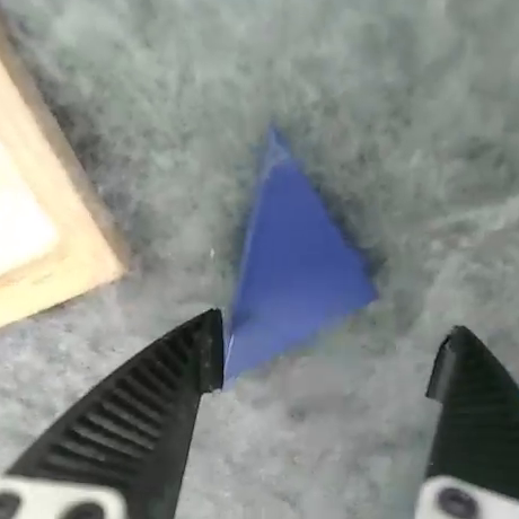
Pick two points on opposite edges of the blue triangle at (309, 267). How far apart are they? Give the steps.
Real span ≈ 3.2 cm
Edge pixels: (242, 253), (371, 280)
Span in the image = √((371 − 242)² + (280 − 253)²) = 132 px
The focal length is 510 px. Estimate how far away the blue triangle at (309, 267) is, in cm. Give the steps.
Depth = focal length × real span ÷ span in the image = 510 × 3.2 ÷ 132 = 12.4 cm
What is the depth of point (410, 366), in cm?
13.8
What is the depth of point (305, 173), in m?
0.120
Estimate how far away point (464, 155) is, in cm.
11.6
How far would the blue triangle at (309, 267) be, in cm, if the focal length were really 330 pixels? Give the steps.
Depth = focal length × real span ÷ span in the image = 330 × 3.2 ÷ 132 = 8.0 cm
